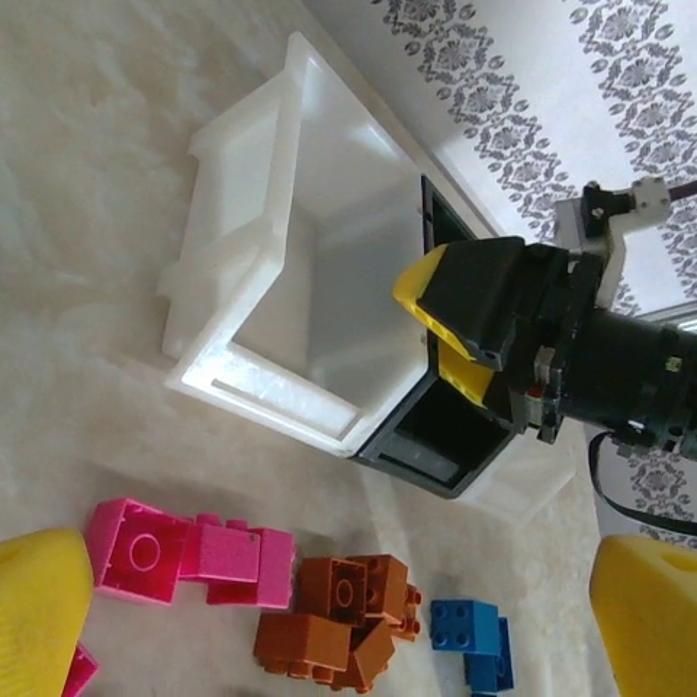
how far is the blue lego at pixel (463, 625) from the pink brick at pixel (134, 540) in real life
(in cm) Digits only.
25.4
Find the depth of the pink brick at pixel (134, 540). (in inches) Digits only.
8.2
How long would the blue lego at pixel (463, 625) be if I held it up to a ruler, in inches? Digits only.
1.9
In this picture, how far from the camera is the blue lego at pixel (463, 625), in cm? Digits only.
37.4
